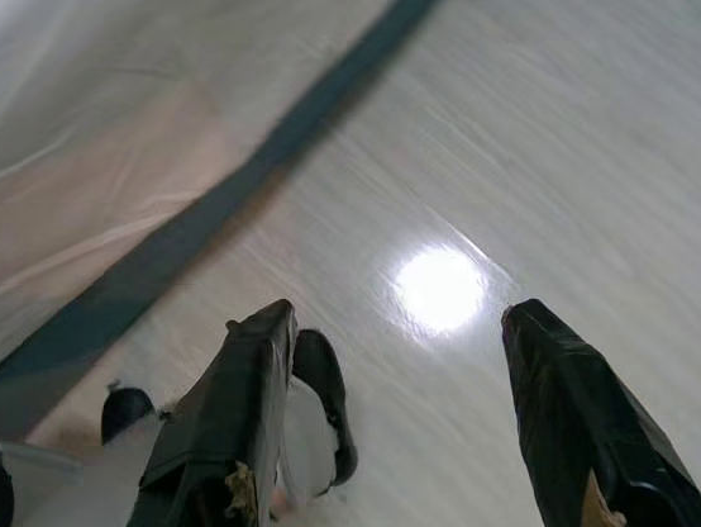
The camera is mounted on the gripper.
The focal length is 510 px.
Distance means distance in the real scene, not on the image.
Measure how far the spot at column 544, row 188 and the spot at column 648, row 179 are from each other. 5.3 in
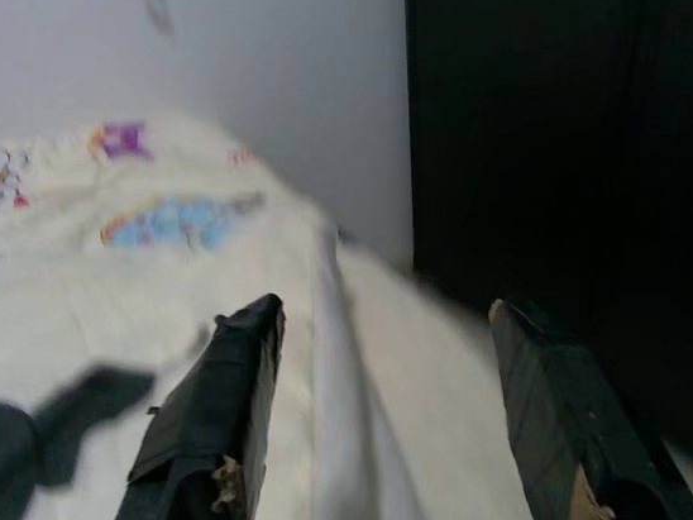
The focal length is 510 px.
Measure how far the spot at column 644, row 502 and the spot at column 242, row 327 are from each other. 2.4 in
